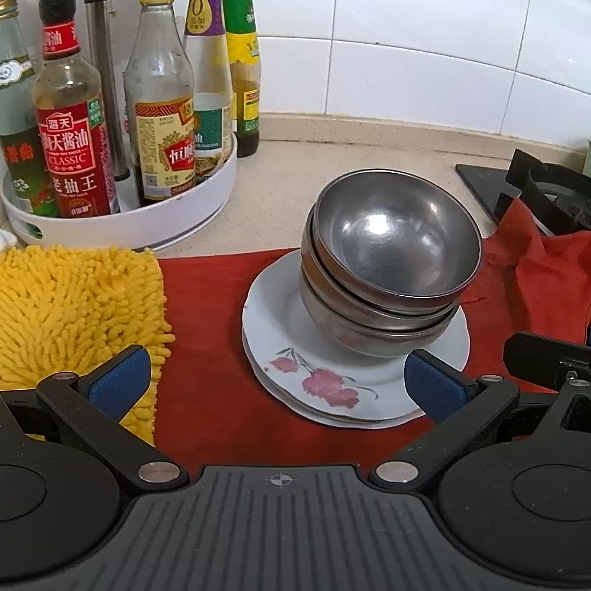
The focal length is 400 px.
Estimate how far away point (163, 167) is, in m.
0.363
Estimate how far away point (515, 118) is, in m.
0.604
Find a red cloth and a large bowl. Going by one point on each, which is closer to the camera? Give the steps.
Red cloth: at (538, 284), depth ≈ 35.5 cm
Large bowl: at (391, 236), depth ≈ 26.9 cm
Comparison: 26.9 < 35.5
Closer: large bowl
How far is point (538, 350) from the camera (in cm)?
12.8
